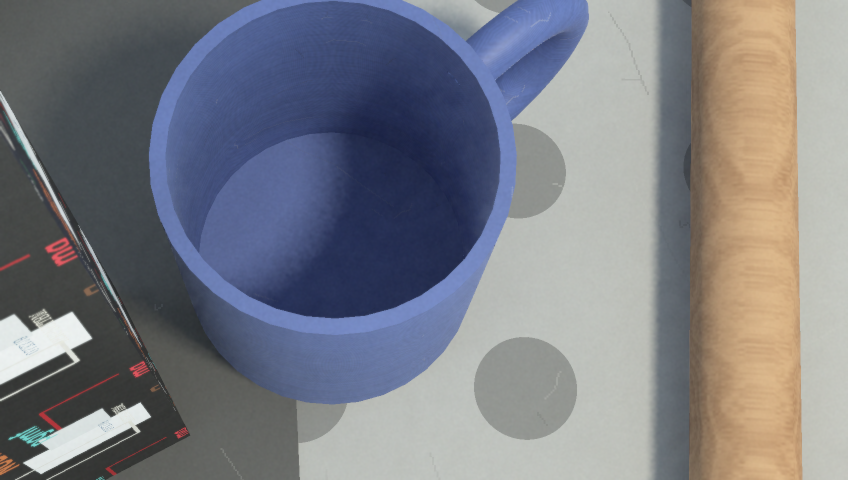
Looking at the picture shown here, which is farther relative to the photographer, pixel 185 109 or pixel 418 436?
pixel 418 436

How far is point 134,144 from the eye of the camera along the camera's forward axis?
349 mm

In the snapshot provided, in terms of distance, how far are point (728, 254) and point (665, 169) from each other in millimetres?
37

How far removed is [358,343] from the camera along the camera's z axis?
27.0 centimetres

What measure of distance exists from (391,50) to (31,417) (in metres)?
0.105

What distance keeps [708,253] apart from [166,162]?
0.129 meters

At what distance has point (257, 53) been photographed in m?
0.292

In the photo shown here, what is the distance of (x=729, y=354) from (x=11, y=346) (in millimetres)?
174

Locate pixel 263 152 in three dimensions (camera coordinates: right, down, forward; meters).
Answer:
(-0.038, -0.021, 0.347)

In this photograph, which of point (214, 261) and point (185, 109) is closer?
point (185, 109)

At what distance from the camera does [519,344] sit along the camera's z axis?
0.343 metres

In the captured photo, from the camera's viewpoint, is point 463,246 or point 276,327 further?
point 463,246

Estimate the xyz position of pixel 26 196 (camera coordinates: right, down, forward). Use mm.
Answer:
(-42, -5, 153)

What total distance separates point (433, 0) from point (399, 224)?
0.199ft

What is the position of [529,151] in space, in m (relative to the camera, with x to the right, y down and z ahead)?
(0.026, -0.022, 0.357)

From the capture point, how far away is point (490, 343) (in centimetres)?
34.3

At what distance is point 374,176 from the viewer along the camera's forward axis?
1.138 ft

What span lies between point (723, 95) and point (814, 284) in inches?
2.06

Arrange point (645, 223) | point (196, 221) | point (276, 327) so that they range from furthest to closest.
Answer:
point (645, 223) → point (196, 221) → point (276, 327)

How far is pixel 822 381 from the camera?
346mm

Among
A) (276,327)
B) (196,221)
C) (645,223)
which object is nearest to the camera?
(276,327)

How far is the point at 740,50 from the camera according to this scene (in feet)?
1.116

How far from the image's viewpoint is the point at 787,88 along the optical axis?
1.117 ft
